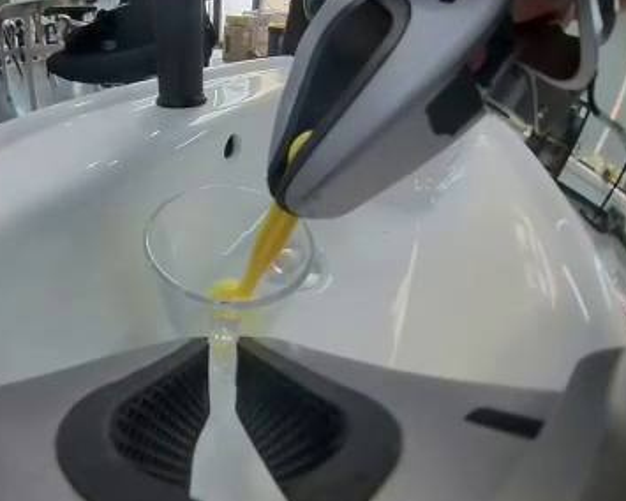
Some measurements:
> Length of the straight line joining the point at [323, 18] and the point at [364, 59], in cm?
about 3.0cm
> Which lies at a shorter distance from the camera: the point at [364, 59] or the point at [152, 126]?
the point at [364, 59]
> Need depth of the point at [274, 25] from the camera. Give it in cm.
about 236.8cm
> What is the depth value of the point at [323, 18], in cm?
about 9.8cm
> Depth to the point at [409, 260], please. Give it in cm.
about 29.3cm
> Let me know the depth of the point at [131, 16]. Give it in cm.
about 51.1cm
